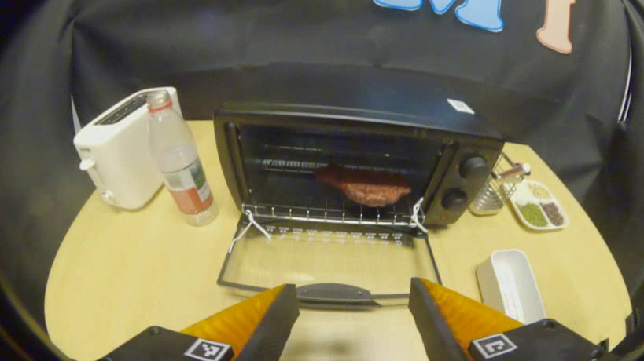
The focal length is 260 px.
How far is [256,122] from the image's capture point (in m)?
0.26

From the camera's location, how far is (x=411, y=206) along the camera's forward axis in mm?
332

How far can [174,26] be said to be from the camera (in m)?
0.44

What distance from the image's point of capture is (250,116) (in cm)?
26.0

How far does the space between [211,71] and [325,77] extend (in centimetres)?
34.6

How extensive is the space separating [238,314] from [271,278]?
0.21m

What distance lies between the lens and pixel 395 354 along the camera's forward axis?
8.46 inches

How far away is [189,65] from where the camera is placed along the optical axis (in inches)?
20.45

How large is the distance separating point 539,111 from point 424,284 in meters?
0.80

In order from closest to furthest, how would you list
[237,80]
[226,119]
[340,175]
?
1. [226,119]
2. [340,175]
3. [237,80]

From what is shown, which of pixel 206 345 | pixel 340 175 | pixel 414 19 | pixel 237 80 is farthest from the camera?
pixel 237 80

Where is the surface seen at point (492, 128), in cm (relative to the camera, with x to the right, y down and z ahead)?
(21.9, -7.7, 26.5)

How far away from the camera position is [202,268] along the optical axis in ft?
1.00

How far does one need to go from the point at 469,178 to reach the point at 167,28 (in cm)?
75.6

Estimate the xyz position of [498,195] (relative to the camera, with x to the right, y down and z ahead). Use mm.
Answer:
(309, 33, 366)

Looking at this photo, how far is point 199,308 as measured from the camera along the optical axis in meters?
0.26

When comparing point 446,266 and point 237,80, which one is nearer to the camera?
point 446,266

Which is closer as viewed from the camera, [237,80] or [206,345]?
[206,345]

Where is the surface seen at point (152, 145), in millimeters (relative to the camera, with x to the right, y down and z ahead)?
(-215, -48, 264)

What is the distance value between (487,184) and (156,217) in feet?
1.87

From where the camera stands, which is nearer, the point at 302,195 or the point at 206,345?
the point at 206,345

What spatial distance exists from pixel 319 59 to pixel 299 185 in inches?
13.71

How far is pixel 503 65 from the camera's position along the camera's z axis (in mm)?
478
